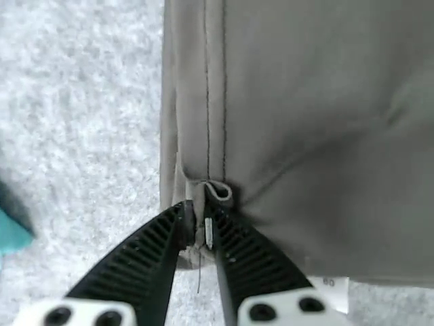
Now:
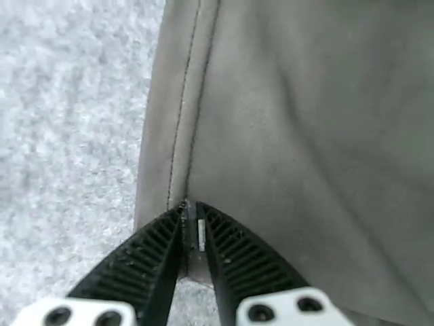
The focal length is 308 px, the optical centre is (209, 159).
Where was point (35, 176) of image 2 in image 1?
[59, 188]
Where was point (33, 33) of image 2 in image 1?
[13, 66]
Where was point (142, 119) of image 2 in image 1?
[134, 123]
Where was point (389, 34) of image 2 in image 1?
out of view
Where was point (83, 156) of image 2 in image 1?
[92, 165]
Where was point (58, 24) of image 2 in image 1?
[32, 51]
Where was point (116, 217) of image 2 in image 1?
[136, 209]
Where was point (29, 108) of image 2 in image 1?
[34, 133]
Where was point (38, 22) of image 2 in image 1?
[14, 54]
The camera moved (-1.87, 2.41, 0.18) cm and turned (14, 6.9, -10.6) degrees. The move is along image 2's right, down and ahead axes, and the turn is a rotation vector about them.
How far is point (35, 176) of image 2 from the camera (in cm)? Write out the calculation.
Same point in image 1: (59, 188)
Lens distortion: small
Without the rotation = (59, 188) rotated by (-14, -6.9, 10.6) degrees = (-9, 236)
Shift in y = 236 - 176 = 60 px
Pixels from centre = 236 - 159 = 77 px
Depth = (focal length * move down - pixels from centre * move ahead) / shift = (308 * 2.41 - 77 * 0.18) / 60 = (742.28 - 13.86) / 60 = 728.42 / 60 = 12.1 cm
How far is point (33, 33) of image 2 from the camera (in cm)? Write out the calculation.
Same point in image 1: (13, 66)
Lens distortion: small
Without the rotation = (13, 66) rotated by (-14, -6.9, 10.6) degrees = (-15, 101)
Shift in y = 101 - 33 = 68 px
Pixels from centre = 101 - 159 = -58 px
Depth = (focal length * move down - pixels from centre * move ahead) / shift = (308 * 2.41 - (-58) * 0.18) / 68 = (742.28 - (-10.44)) / 68 = 752.72 / 68 = 11.1 cm
